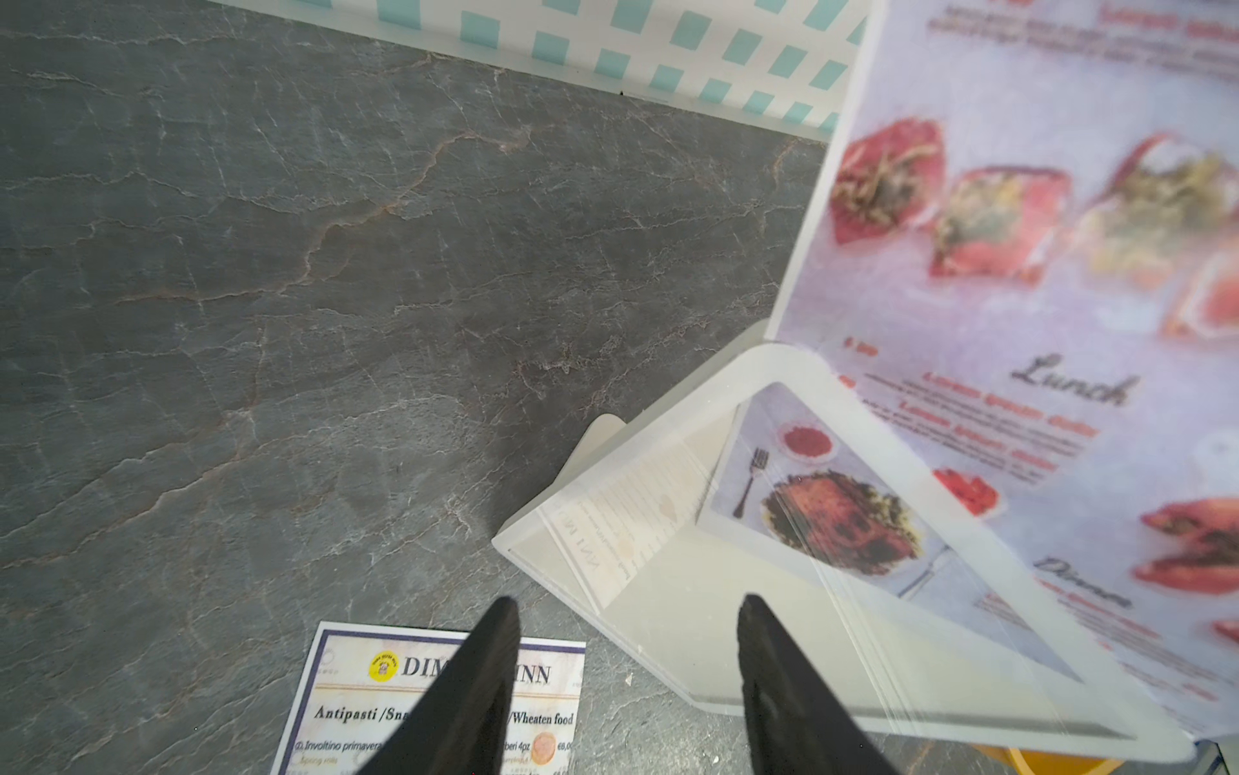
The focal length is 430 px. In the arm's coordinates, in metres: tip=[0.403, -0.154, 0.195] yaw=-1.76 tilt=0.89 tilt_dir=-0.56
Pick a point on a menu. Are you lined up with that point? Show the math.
Menu: pixel (1013, 281)
Spot straight below the gripper: (497, 572)
Error right in the picture ≈ 0.058 m
Error up in the picture ≈ 0.061 m
Picture right, in the arm's axes = (cos(yaw), sin(yaw)) = (cos(-1.76), sin(-1.76)) = (-0.188, -0.982)
Picture up, in the arm's axes = (-sin(yaw), cos(yaw)) = (0.982, -0.188)
Move = error right * picture right + error up * picture up = 0.058 * (-0.188, -0.982) + 0.061 * (0.982, -0.188) = (0.049, -0.068) m
Target = tip + move = (0.403, -0.154) + (0.049, -0.068) = (0.452, -0.222) m
Distance to move = sqrt(0.049^2 + (-0.068)^2) = 0.084 m
Lined up (within 0.02 m)? 0.084 >= 0.02, so no
